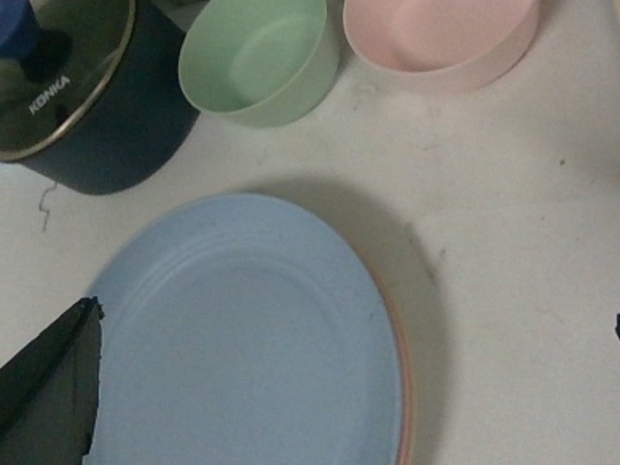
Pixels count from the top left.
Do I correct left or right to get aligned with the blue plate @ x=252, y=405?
left
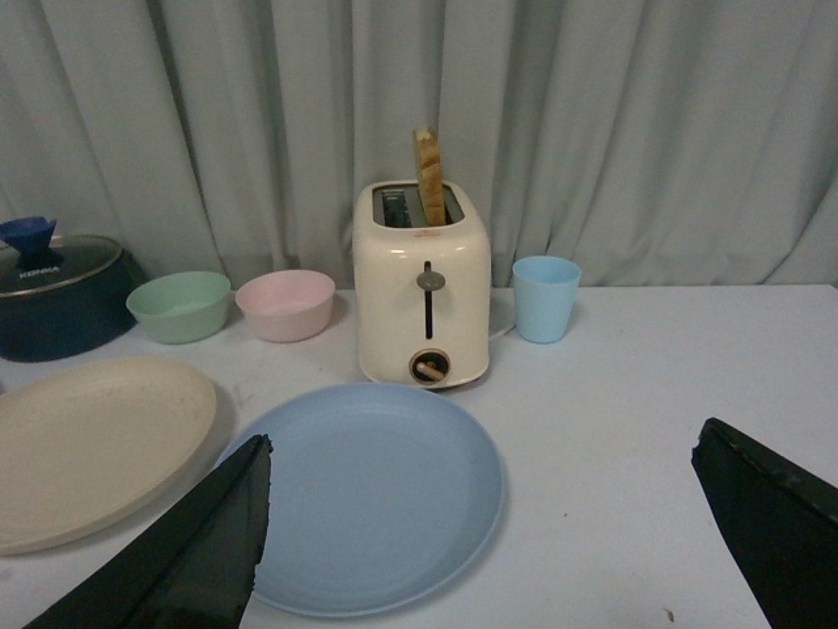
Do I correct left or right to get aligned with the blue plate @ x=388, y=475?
left
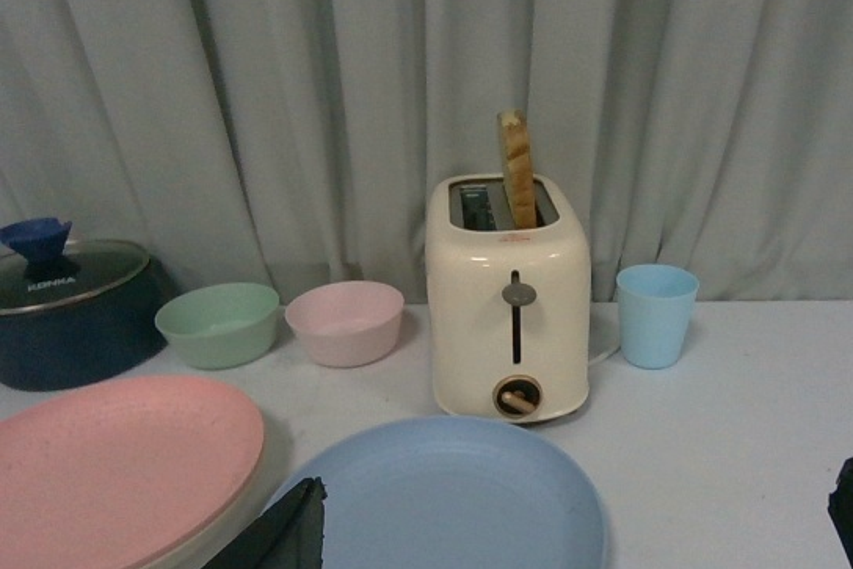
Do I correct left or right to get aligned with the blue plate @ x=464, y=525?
left
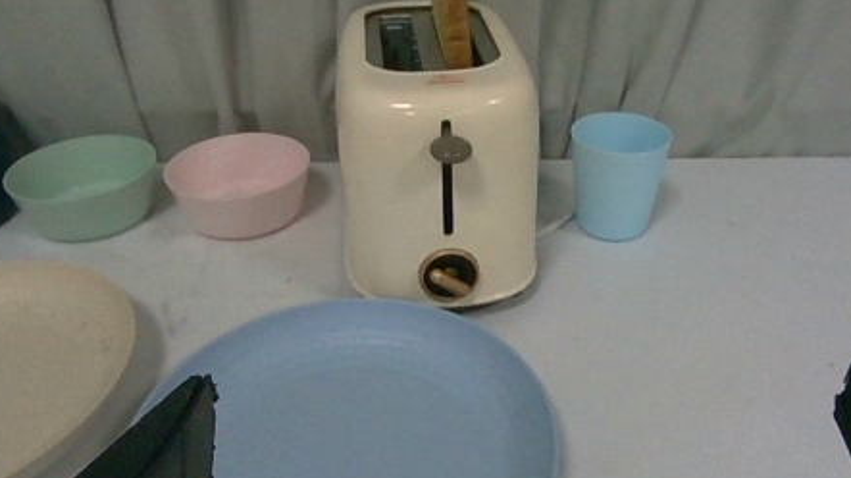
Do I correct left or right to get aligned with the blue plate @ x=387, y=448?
left
